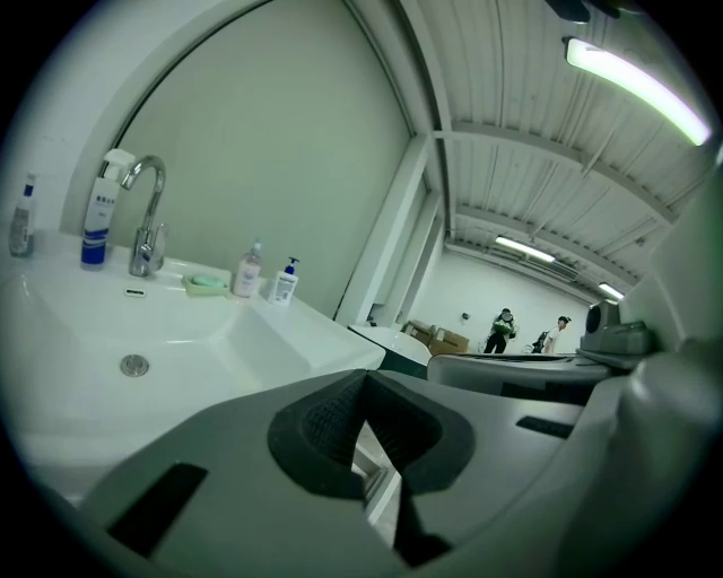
(1) Please report the distance between the lens and the green soap dish seen at [206, 282].
Solution: Somewhere near 0.344 meters.
(2) Tell me which of the point at [481, 272] and the point at [225, 164] is more distant from the lens.
Solution: The point at [481, 272], I'd say.
(3) Is it the point at [353, 353] or the point at [247, 276] that's farther from the camera?
Solution: Farther: the point at [247, 276]
(4) Depth reading at the point at [246, 383]?
Solution: Looks like 0.304 meters.
